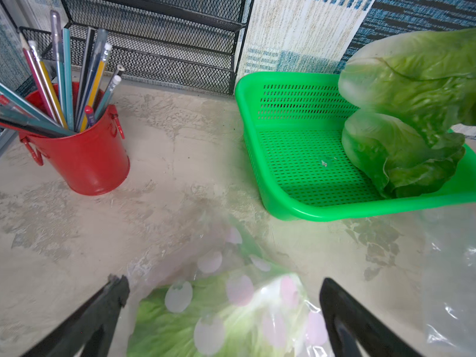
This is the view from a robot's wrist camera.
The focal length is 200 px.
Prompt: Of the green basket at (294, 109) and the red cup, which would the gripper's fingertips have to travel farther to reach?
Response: The green basket.

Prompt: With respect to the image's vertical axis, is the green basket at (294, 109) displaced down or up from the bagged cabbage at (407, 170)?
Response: Up.

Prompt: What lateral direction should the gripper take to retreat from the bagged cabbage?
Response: Left.

